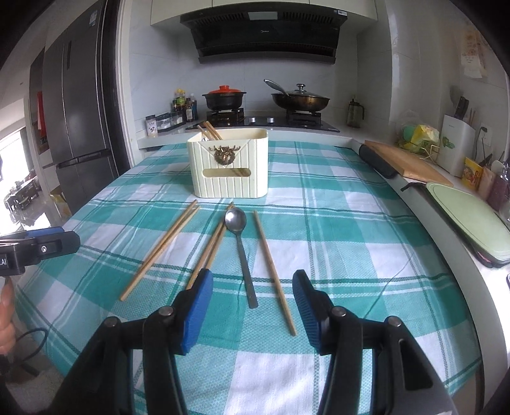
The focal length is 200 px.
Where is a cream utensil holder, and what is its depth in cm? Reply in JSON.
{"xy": [231, 166], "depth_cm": 36.8}
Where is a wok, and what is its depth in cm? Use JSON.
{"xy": [298, 100], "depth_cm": 80.5}
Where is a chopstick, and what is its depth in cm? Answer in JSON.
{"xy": [271, 267], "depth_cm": 25.4}
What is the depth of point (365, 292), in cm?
21.1
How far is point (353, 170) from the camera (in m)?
0.538
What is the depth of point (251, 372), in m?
0.145
